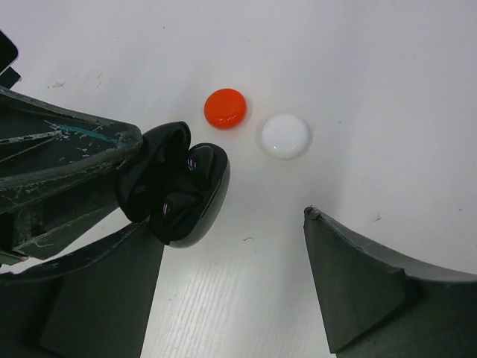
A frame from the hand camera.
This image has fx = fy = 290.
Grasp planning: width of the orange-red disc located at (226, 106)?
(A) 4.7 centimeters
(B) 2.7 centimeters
(A)
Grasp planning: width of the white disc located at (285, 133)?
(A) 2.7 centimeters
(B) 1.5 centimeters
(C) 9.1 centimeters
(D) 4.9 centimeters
(D)
